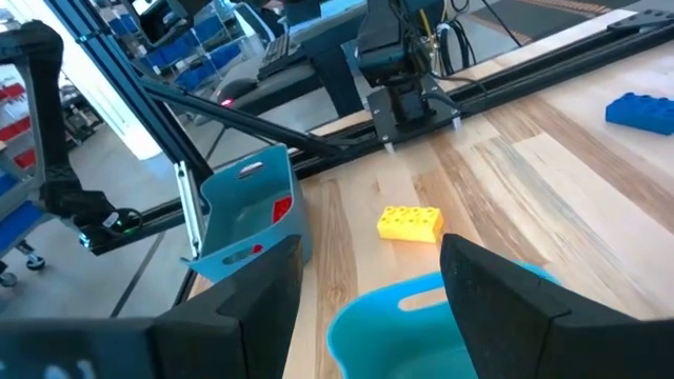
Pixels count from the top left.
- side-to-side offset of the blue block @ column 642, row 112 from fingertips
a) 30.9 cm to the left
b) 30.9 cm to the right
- b)
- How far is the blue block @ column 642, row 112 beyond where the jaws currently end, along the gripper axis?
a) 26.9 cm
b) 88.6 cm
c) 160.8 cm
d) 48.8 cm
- a)
